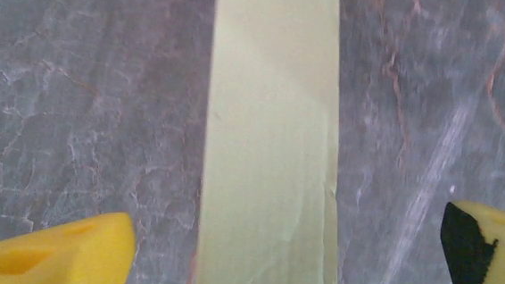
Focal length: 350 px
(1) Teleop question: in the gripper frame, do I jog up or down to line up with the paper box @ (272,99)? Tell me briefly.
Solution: It's up.
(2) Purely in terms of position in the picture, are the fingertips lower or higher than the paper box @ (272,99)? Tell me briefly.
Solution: The fingertips are lower in the picture.
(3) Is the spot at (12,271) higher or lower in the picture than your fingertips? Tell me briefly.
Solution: In the picture, the spot at (12,271) appears lower than the fingertips.
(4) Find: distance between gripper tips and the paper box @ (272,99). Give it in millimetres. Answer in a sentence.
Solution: The paper box @ (272,99) is located 36mm from the end effector's fingertips.
